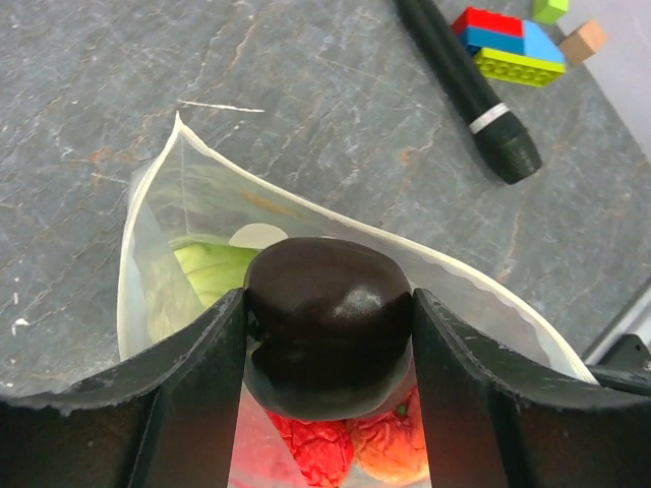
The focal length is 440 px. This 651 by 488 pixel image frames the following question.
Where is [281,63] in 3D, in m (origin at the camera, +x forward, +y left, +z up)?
(0.387, 0.039, 0.159)

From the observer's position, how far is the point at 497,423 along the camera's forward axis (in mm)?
68

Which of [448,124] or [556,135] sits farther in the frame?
[556,135]

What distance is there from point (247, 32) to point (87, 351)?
0.946 feet

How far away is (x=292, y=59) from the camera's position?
0.391 m

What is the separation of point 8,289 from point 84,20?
21.3 centimetres

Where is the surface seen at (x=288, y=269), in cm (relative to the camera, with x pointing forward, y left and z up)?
(13.4, 1.1, -0.8)

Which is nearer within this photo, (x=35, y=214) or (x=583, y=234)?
(x=35, y=214)

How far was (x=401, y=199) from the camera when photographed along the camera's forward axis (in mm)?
400

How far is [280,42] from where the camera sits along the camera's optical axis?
39.0 cm

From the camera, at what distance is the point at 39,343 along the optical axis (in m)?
0.311

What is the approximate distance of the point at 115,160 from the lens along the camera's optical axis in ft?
1.119

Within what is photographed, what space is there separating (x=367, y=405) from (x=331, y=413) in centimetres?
1.2

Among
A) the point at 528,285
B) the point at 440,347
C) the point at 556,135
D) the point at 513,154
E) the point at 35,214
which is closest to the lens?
the point at 440,347

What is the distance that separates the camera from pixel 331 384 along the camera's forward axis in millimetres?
130

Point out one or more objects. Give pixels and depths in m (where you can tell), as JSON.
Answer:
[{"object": "black marker", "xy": [469, 86], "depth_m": 0.402}, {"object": "dark maroon fruit", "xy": [329, 325], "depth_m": 0.127}, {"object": "zipper strip", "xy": [125, 266]}]

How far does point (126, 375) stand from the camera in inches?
3.15

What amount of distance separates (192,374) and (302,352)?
47 millimetres
